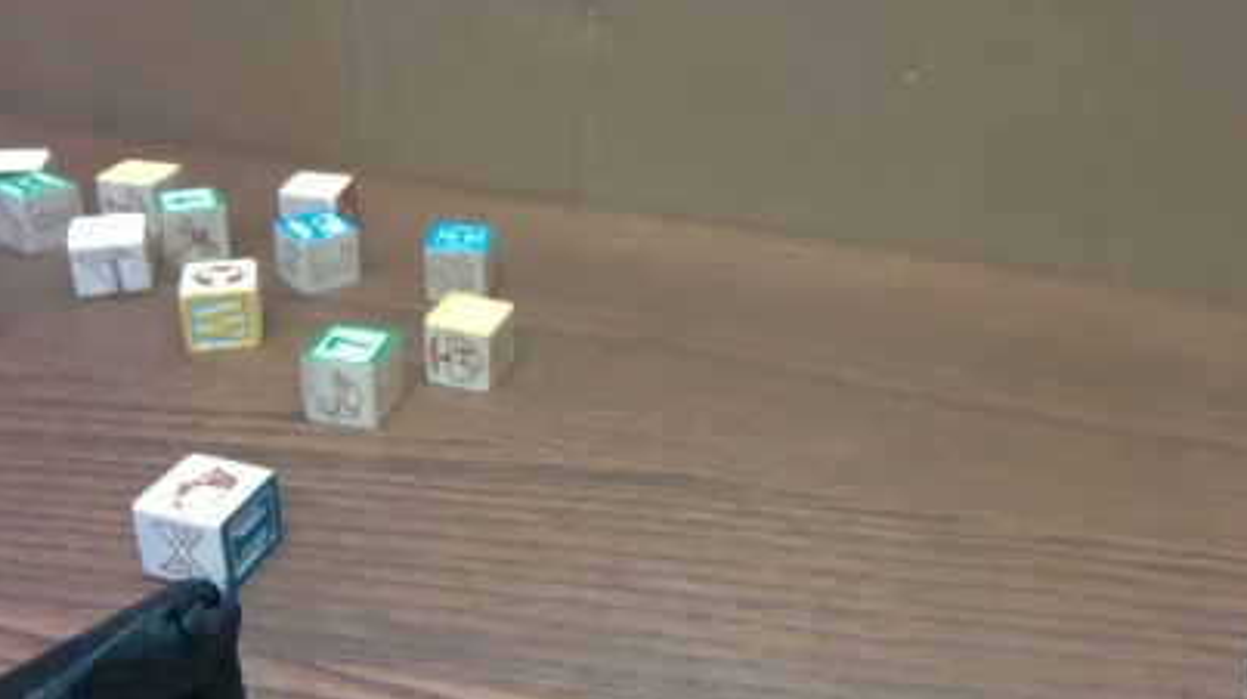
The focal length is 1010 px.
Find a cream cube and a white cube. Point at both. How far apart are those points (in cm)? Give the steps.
Cream cube: at (465, 335), depth ~ 43.5 cm
White cube: at (109, 239), depth ~ 46.8 cm
Gap across the image ~ 18.4 cm
Depth gap = 46.8 - 43.5 = 3.3 cm
Distance = sqrt(gap across the image**2 + depth gap**2) = sqrt(18.4**2 + 3.3**2) = 18.7 cm
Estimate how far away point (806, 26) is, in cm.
58.9
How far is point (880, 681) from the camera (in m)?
0.327
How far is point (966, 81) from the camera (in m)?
0.595
